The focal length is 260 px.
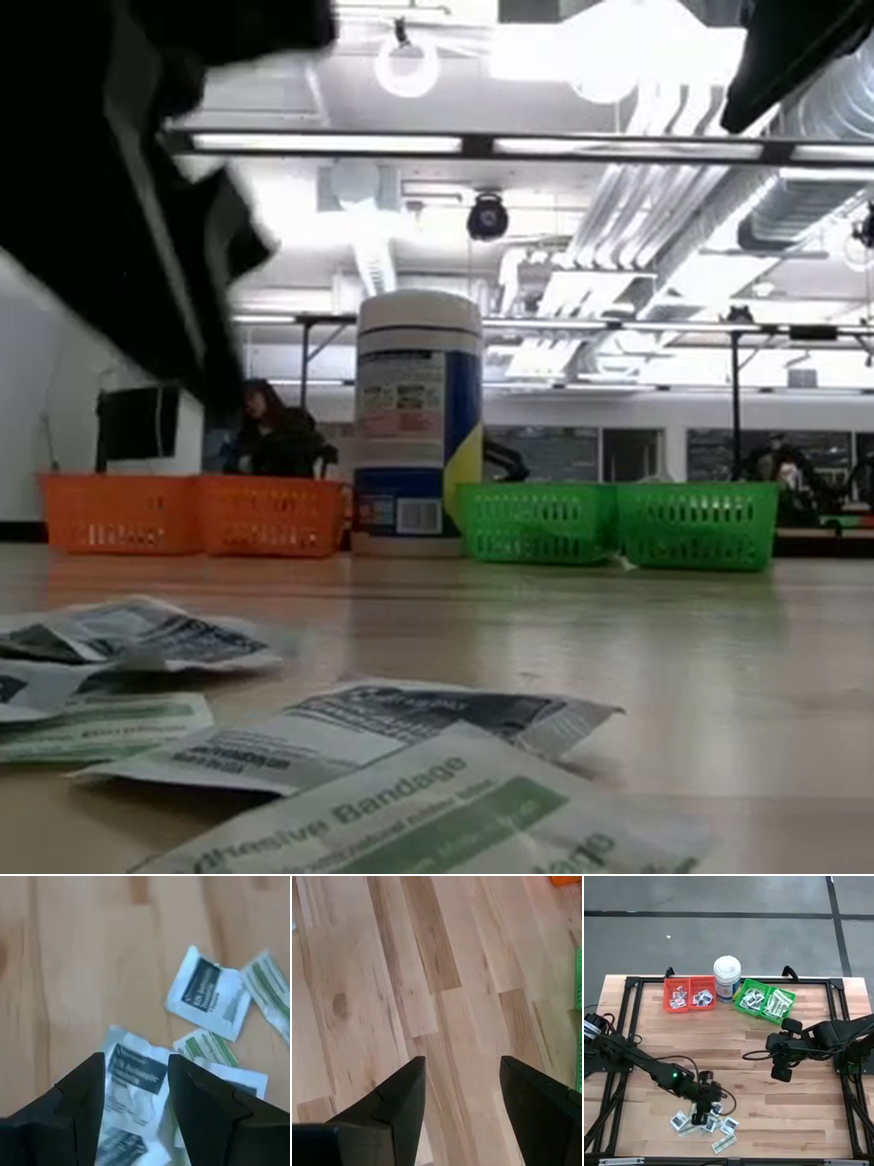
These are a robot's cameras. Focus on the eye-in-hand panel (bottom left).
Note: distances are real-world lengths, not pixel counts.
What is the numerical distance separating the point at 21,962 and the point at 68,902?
5.6 centimetres

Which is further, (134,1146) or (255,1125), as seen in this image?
(134,1146)

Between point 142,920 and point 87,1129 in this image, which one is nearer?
point 87,1129

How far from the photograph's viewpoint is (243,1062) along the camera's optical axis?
0.606 ft

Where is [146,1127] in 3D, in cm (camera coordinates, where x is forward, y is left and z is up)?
(15.7, -0.1, -6.4)

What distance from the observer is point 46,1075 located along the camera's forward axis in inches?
6.03

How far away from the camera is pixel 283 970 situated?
21.0cm

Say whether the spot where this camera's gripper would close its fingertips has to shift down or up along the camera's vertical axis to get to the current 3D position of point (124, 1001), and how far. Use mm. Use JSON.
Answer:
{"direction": "up", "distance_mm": 33}

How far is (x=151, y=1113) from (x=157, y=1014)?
2.49 inches

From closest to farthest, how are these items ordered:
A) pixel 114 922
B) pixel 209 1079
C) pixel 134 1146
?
pixel 209 1079, pixel 134 1146, pixel 114 922

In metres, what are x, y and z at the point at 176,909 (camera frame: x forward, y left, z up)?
(0.200, -0.023, 0.084)

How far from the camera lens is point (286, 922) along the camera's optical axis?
221mm

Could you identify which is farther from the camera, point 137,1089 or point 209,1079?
point 137,1089

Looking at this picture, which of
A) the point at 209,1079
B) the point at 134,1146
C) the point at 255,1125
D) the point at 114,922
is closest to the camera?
the point at 255,1125

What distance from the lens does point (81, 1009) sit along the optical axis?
0.547ft

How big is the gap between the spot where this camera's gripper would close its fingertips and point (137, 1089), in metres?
0.056

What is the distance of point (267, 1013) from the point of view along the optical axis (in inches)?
7.75

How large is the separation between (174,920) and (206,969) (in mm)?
44

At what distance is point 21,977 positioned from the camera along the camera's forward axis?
162 millimetres

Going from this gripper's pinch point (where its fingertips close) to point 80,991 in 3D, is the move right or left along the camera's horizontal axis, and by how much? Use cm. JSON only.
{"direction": "left", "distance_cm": 4.1}

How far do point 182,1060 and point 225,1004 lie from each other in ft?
0.337

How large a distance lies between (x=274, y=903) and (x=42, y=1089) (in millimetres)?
226

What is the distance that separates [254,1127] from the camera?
5.7cm

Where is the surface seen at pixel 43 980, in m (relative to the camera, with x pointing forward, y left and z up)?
(0.165, 0.066, 0.027)

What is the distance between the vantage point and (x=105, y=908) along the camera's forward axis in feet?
0.610

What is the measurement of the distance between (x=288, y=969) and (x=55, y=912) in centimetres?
17.9

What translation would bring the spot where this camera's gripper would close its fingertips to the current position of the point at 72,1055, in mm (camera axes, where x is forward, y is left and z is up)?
(50, 44, -1)
